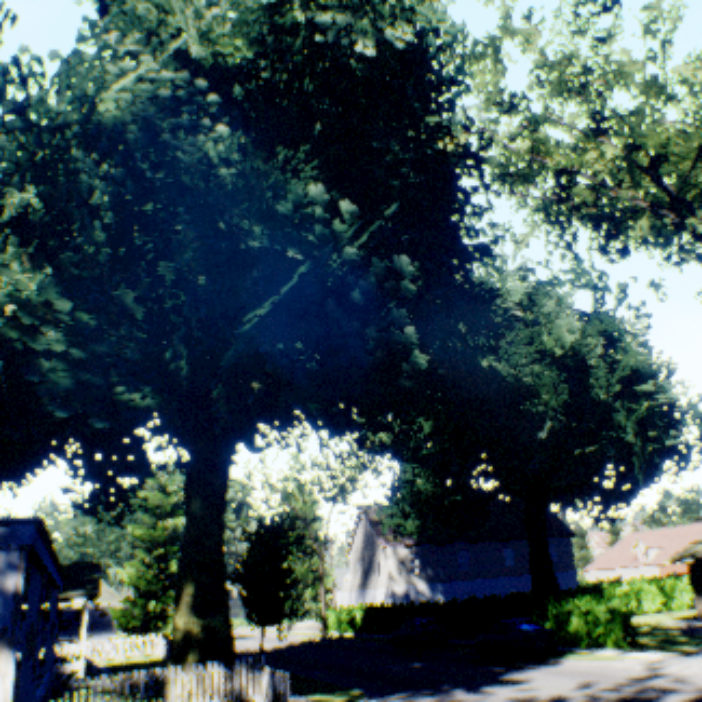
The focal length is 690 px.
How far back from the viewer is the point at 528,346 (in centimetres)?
4678

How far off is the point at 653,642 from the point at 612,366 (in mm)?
22739

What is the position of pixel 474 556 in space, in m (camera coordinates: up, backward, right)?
(-19.28, -65.57, 11.89)

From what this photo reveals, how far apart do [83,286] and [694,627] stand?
36.1m

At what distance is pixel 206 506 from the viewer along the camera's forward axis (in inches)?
1125

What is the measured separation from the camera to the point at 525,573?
6676 centimetres

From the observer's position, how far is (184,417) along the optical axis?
71.3 ft

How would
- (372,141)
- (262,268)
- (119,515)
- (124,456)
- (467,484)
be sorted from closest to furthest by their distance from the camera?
(262,268), (372,141), (124,456), (119,515), (467,484)

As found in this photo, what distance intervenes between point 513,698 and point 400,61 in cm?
1974

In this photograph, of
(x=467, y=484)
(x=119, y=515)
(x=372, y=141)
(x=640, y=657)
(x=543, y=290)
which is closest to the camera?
(x=372, y=141)

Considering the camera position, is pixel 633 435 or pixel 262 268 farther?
pixel 633 435

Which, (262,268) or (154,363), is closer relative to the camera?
(262,268)

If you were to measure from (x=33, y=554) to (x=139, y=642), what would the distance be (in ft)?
183

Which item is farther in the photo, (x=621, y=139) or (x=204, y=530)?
(x=204, y=530)

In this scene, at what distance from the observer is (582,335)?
50553mm

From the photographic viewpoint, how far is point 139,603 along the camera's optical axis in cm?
6096

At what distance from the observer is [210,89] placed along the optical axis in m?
20.6

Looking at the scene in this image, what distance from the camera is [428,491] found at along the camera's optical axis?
55.2 m

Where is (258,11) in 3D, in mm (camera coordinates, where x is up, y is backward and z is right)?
(9446, -19048, -2514)

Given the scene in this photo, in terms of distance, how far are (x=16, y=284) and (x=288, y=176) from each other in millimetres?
11284

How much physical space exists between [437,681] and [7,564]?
2312 cm

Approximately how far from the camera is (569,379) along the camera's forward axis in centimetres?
4868

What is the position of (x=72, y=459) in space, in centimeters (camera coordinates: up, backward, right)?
(-406, -2761, -1056)
